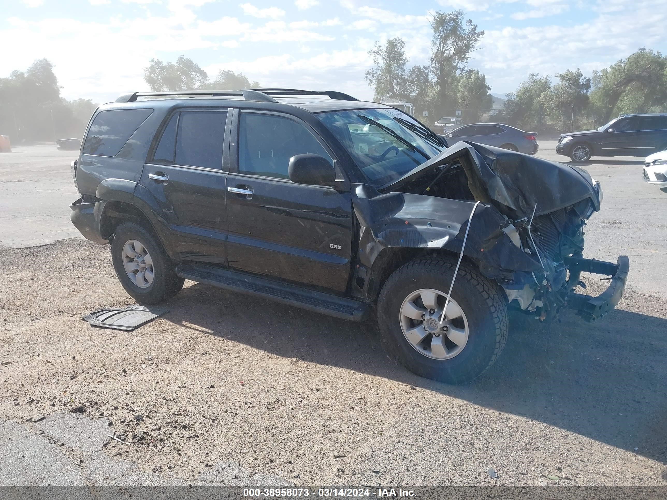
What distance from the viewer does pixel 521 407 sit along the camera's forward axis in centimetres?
346

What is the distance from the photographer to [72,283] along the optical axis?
253 inches

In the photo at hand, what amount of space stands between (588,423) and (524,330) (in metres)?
1.33

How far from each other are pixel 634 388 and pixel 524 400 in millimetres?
782

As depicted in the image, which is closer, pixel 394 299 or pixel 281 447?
pixel 281 447

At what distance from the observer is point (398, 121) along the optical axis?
507 centimetres

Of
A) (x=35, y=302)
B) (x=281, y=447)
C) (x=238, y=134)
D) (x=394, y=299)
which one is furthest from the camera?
(x=35, y=302)

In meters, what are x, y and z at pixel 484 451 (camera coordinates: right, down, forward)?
(0.85, 1.14, 3.03)

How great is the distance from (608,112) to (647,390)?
39275 mm

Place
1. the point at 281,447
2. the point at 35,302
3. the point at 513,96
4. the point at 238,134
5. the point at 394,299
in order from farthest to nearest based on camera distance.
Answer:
the point at 513,96
the point at 35,302
the point at 238,134
the point at 394,299
the point at 281,447

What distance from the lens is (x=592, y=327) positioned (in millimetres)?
4621

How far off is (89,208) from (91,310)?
1.07 metres

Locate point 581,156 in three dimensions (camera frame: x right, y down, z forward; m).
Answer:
(8.40, -3.18, 18.23)

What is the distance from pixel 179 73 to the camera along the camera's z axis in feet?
253

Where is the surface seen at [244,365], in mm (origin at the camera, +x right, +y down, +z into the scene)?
(-698, 905, 4207)

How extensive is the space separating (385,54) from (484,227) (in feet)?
170

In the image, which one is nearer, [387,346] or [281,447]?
[281,447]

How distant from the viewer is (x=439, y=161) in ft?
12.2

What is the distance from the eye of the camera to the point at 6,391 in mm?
3936

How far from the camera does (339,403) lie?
3594 mm

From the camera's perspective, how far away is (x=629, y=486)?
2.70 metres

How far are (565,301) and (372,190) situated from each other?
1.59 metres

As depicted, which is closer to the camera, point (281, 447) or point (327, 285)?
point (281, 447)
